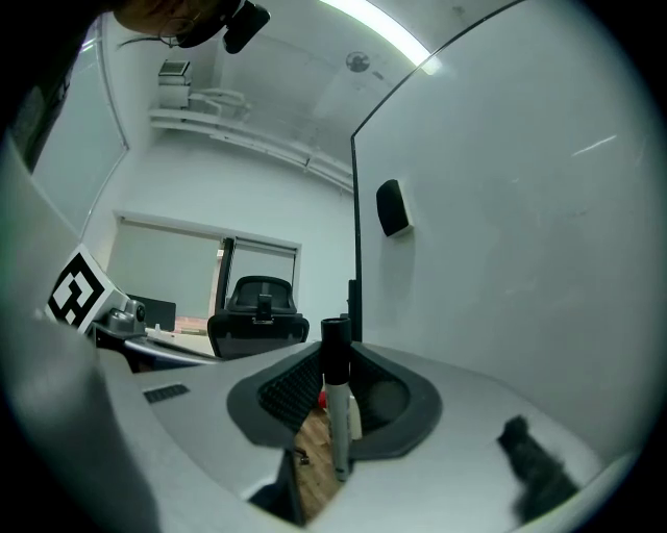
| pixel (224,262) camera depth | 1.47 meters |
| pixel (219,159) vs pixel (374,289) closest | pixel (374,289) |
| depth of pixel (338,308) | 1.93 meters |
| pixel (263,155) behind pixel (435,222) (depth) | 1.50 meters |
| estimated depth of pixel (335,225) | 2.15 meters |
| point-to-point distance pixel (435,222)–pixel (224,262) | 1.84 meters |
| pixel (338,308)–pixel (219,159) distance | 2.35 meters |
